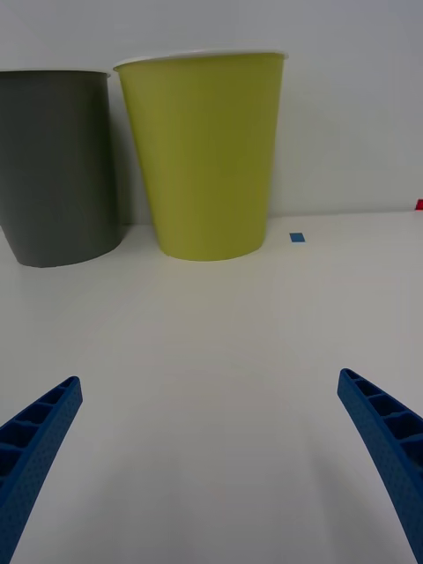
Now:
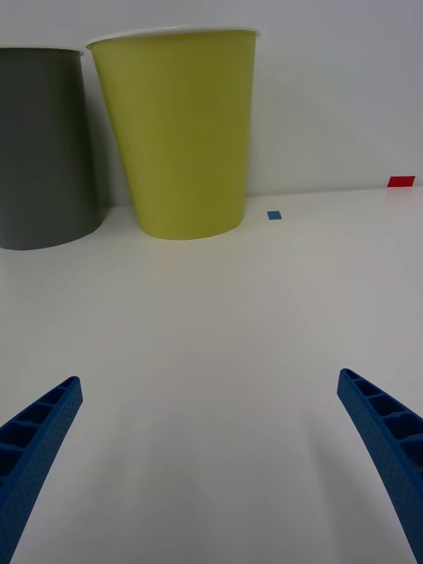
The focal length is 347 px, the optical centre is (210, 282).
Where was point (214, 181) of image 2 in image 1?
[236, 202]
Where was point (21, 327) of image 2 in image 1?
[34, 348]
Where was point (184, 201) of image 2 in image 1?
[205, 222]
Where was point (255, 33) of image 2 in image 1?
[283, 56]
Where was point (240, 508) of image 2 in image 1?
out of view
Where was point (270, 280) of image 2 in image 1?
[293, 307]
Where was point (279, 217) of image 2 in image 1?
[302, 239]
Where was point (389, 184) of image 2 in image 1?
[417, 207]
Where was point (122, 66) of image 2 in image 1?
[147, 88]
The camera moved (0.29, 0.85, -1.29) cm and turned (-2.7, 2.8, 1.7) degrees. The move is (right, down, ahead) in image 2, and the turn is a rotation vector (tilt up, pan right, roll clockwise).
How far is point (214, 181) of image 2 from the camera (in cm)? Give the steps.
In image 1: (236, 202)
Lens distortion: small
Corrected for the turn = (236, 202) rotated by (2.7, -2.8, -1.7) degrees = (217, 184)
Disparity in x = 217 - 214 = 3 px, too small to triangulate
Depth by eye ~ 43.1 cm
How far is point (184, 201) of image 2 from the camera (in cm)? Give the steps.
In image 1: (205, 222)
Lens distortion: small
Corrected for the turn = (205, 222) rotated by (2.7, -2.8, -1.7) degrees = (186, 205)
Disparity in y = 205 - 201 = 4 px, too small to triangulate
Depth by eye ~ 43.7 cm
